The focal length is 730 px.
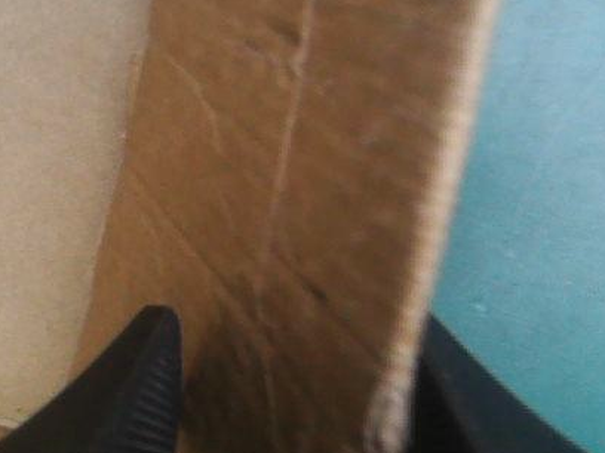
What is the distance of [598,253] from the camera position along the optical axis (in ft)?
0.611

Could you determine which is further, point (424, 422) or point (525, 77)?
point (525, 77)

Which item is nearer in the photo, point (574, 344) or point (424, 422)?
point (424, 422)

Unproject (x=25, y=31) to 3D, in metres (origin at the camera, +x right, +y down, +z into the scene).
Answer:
(-0.069, -0.049, 0.178)

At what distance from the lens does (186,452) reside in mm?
145

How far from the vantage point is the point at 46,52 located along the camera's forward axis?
0.179 metres

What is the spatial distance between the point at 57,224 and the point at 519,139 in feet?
0.395

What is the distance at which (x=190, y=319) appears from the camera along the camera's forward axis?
0.147m

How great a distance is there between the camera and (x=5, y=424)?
21.0 centimetres

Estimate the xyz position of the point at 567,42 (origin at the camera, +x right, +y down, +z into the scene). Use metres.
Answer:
(0.062, -0.044, 0.173)

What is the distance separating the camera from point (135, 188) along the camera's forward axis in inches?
6.90

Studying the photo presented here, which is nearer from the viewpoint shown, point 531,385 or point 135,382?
point 135,382

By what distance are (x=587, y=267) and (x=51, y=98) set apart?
0.141m

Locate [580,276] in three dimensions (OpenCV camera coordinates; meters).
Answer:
(0.069, 0.012, 0.188)

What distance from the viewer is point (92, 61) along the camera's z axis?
0.179 m

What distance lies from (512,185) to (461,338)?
4.2 centimetres

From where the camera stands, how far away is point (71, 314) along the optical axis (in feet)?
0.656

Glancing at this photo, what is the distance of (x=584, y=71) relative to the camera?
175 mm

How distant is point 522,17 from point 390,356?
4.14 inches

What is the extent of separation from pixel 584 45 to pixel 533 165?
31 millimetres
